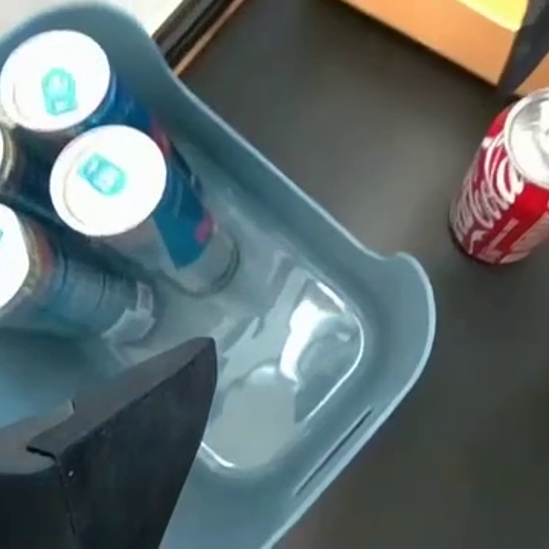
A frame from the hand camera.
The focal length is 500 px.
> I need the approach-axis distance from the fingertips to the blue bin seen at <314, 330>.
21.0 centimetres
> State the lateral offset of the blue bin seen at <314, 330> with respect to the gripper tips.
3.5 centimetres left
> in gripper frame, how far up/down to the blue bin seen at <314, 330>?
9.3 centimetres down
